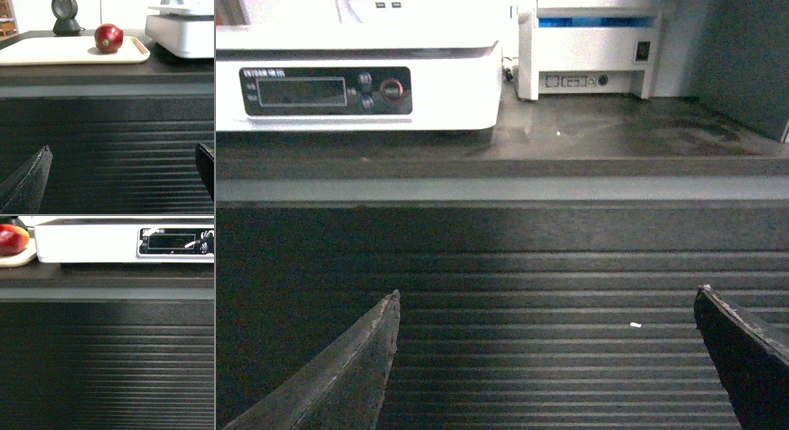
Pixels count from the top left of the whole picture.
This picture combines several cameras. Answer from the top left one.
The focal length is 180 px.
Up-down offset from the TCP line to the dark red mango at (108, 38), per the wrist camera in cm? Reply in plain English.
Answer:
Just 1.3 centimetres up.
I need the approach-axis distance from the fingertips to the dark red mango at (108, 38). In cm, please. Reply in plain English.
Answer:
Something like 30.3 centimetres.
